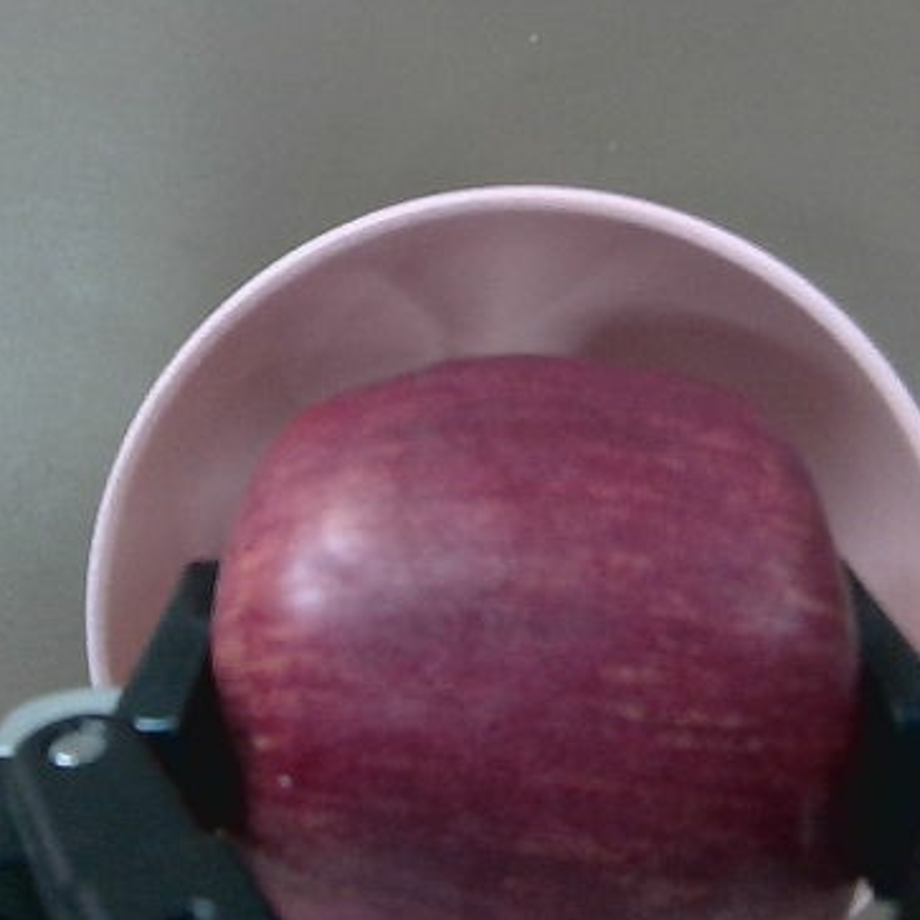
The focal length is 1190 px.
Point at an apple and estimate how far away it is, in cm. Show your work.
Location: (536, 655)
Endpoints: (214, 650), (855, 650)
Apparent span = 855 - 214 = 641 px
Actual span ~ 6.8 cm
Depth = focal length * actual span / apparent span = 1190 * 6.8 / 641 = 12.6 cm
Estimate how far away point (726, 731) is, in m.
0.120
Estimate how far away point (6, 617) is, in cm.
22.3
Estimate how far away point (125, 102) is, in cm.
21.4
